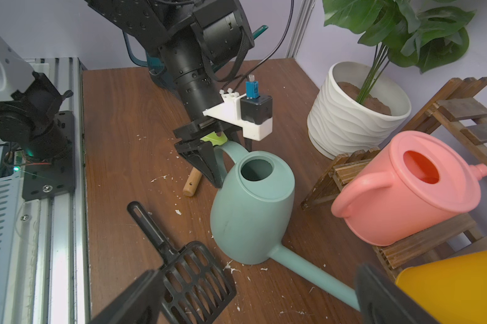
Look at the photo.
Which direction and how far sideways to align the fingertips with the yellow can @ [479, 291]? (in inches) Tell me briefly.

I'd say 7.3 inches to the right.

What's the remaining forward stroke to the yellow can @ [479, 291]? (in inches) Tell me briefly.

1.8 inches along the approach axis.

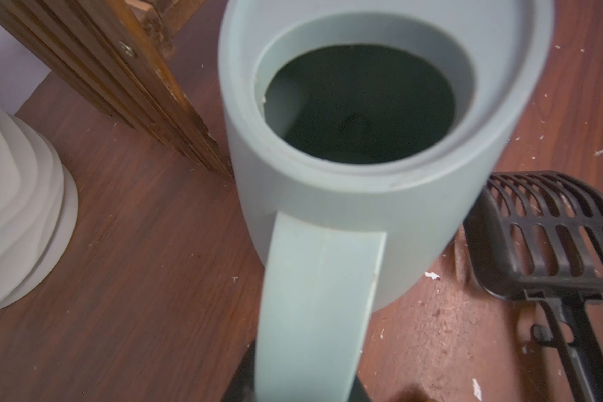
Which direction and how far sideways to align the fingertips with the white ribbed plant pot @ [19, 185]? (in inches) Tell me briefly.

I'd say 8.6 inches to the left.

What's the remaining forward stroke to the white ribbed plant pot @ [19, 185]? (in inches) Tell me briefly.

4.4 inches along the approach axis.

